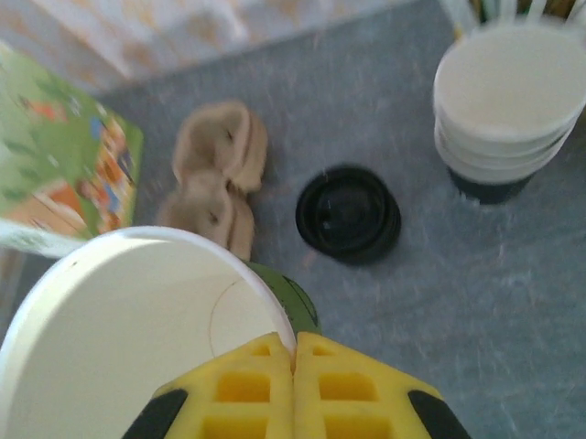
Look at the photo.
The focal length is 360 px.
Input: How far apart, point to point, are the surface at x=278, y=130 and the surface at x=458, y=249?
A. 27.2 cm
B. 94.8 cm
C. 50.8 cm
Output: A
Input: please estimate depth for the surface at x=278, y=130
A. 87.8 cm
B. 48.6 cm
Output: B
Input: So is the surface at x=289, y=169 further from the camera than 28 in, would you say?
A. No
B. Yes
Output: A
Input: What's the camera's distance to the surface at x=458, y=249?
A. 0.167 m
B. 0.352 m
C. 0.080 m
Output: B
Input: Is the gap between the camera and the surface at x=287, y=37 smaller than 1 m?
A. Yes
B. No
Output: A
